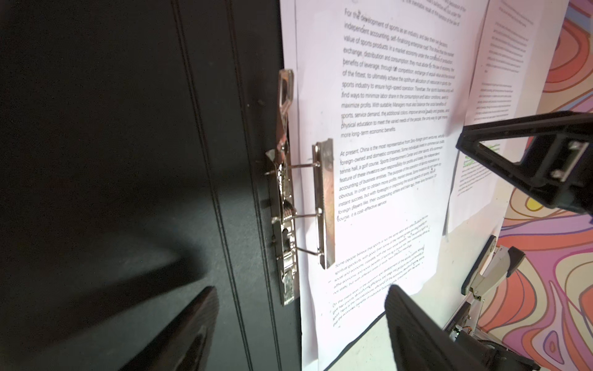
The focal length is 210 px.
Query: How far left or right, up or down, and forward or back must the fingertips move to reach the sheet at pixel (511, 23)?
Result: The sheet at pixel (511, 23) is 26.4 centimetres to the right, 13.6 centimetres up and 24.2 centimetres forward.
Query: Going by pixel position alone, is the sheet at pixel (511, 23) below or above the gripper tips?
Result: The sheet at pixel (511, 23) appears above the gripper tips in the 2D image.
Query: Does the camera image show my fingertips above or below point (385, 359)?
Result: In the camera image, the fingertips are above point (385, 359).
